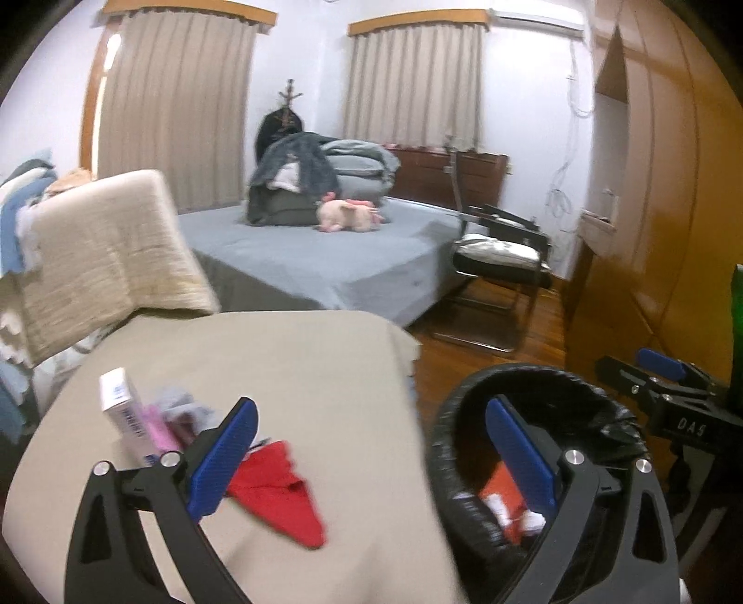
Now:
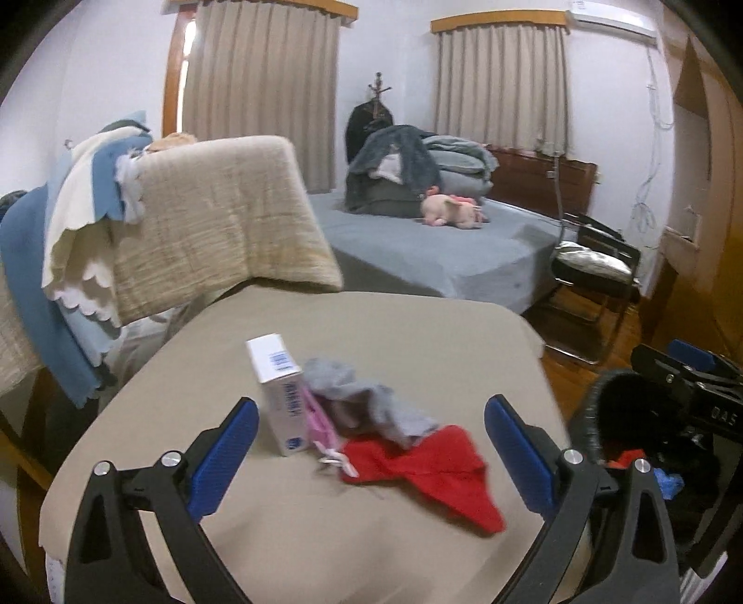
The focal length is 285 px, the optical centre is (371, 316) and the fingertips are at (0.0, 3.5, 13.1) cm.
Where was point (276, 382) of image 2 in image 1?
[113, 410]
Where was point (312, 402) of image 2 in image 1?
[161, 423]
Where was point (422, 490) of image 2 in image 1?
[247, 504]
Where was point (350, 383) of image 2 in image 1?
[181, 406]
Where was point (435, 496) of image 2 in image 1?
[258, 510]
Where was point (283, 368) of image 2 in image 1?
[118, 397]
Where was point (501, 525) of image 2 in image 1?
[323, 538]
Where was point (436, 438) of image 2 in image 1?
[258, 454]
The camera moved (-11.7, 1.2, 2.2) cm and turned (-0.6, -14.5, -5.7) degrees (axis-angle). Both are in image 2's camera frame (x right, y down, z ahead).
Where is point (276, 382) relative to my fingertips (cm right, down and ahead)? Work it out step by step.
Match in image 1: (113, 410)
Lens distortion: too large to triangulate
Depth: about 19.4 cm
Right of the camera: about -6.8 cm
Down from the camera: about 4.8 cm
From the fingertips = (right, down, depth) - fingertips = (-6.8, 4.8, 19.4) - (0.0, 3.5, 13.1) = (-6.8, 1.3, 6.3) cm
Between the fingers? no
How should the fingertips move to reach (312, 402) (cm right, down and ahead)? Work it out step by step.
Match in image 1: (161, 423)
Lens distortion: too large to triangulate
Depth: about 25.0 cm
Right of the camera: about -5.4 cm
Down from the camera: about 7.9 cm
From the fingertips = (right, down, depth) - fingertips = (-5.4, 7.9, 25.0) - (0.0, 3.5, 13.1) = (-5.4, 4.4, 11.9) cm
Between the fingers? no
